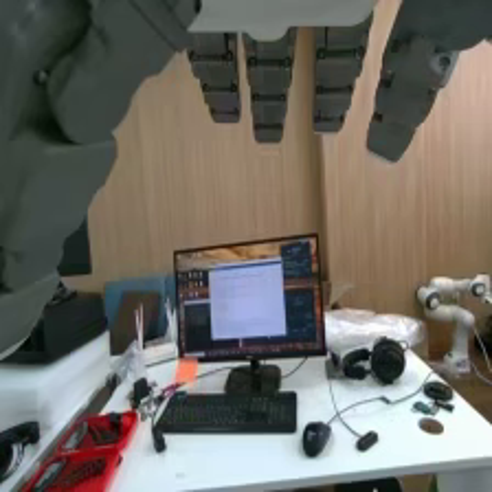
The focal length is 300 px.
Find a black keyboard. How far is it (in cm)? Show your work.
Pixel: (185, 414)
Edges: (165, 411), (295, 411)
Span in pixels = 295 - 165 = 130 px
Actual span ≈ 41.9 cm
Depth = focal length · actual span / span in pixels = 300 · 41.9 / 130 = 96.7 cm
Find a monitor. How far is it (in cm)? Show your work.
Pixel: (255, 304)
Edges: (179, 319), (321, 309)
Span in pixels = √((321 - 179)² + (319 - 309)²) = 142 px
Actual span ≈ 51.7 cm
Depth = focal length · actual span / span in pixels = 300 · 51.7 / 142 = 109.2 cm
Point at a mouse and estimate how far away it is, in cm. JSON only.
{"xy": [317, 433], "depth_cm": 77.8}
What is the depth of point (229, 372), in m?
1.164
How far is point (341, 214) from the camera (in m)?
2.494
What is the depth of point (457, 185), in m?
2.513
